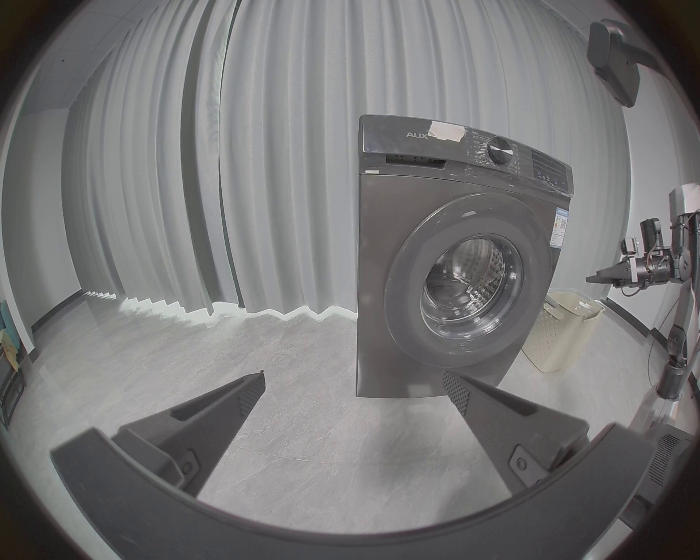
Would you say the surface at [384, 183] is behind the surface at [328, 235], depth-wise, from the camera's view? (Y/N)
N
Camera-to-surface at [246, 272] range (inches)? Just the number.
40.3
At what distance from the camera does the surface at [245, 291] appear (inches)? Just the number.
41.8
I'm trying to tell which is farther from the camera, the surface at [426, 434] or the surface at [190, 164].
surface at [190, 164]
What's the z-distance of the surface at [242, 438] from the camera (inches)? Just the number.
17.9
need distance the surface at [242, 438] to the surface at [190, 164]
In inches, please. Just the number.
49.0
